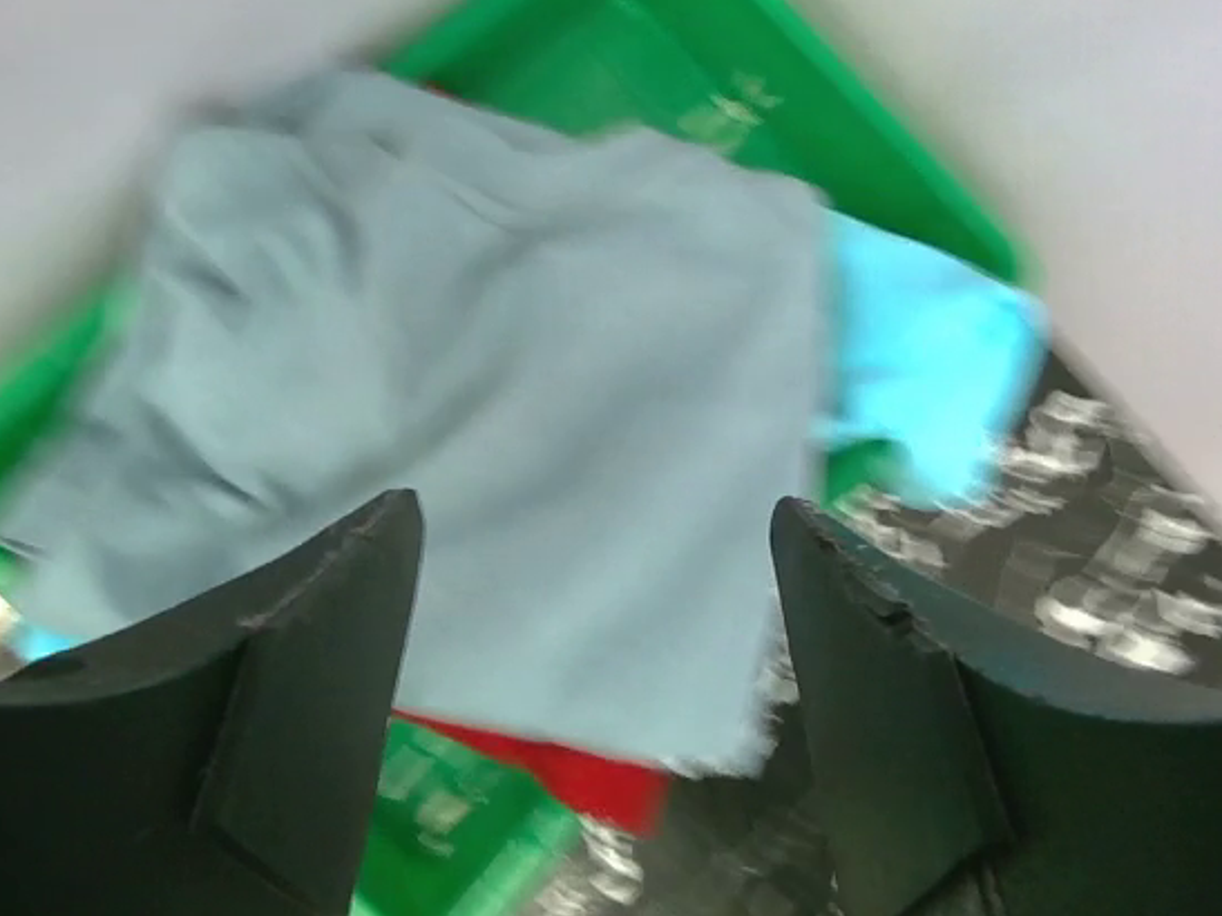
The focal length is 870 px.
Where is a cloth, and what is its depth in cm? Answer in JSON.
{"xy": [405, 289], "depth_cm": 27.7}
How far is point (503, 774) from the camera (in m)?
0.36
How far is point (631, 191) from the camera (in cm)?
31.9
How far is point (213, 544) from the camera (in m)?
0.27
